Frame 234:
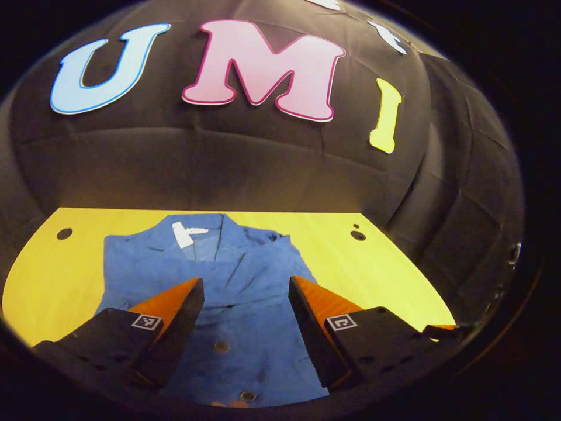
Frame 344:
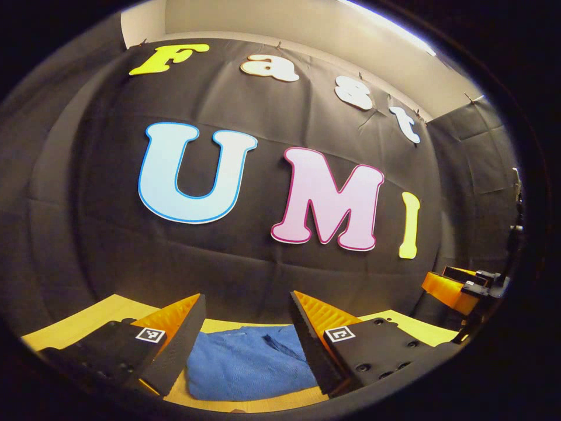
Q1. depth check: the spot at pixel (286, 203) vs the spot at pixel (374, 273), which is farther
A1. spot at pixel (374, 273)

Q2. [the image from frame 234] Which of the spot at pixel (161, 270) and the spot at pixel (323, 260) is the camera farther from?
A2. spot at pixel (323, 260)

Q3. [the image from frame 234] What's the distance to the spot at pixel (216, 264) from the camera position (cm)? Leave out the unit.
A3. 30.7

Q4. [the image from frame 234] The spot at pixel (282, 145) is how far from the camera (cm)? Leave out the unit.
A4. 40.6

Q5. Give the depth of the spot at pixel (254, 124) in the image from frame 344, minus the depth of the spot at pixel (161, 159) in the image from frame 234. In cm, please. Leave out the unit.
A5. 11.6

